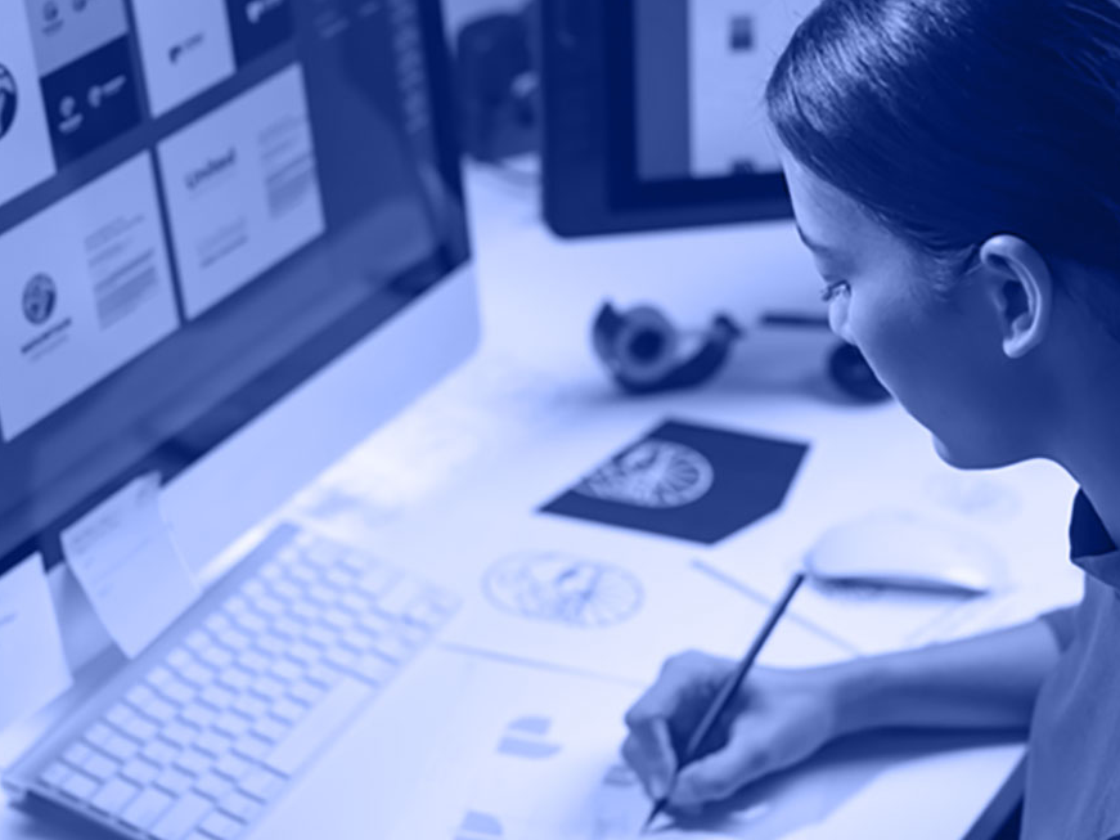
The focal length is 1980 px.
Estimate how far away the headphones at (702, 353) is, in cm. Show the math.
Opposite edges: (593, 347), (866, 362)
Real span ~ 21.0 cm
Span in pixels = sqrt((866 - 593)**2 + (362 - 347)**2) = 273 px
Depth = focal length * real span / span in pixels = 1980 * 21.0 / 273 = 152.3 cm
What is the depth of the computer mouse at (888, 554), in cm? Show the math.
Opposite edges: (812, 544), (999, 559)
Real span ~ 12.0 cm
Span in pixels = sqrt((999 - 812)**2 + (559 - 544)**2) = 188 px
Depth = focal length * real span / span in pixels = 1980 * 12.0 / 188 = 126.4 cm
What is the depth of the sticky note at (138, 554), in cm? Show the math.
Opposite edges: (101, 503), (171, 623)
Real span ~ 7.9 cm
Span in pixels = sqrt((171 - 101)**2 + (623 - 503)**2) = 139 px
Depth = focal length * real span / span in pixels = 1980 * 7.9 / 139 = 112.5 cm
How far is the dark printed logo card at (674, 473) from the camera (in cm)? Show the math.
Opposite edges: (540, 512), (807, 444)
Real span ~ 19.4 cm
Span in pixels = sqrt((807 - 540)**2 + (512 - 444)**2) = 276 px
Depth = focal length * real span / span in pixels = 1980 * 19.4 / 276 = 139.2 cm
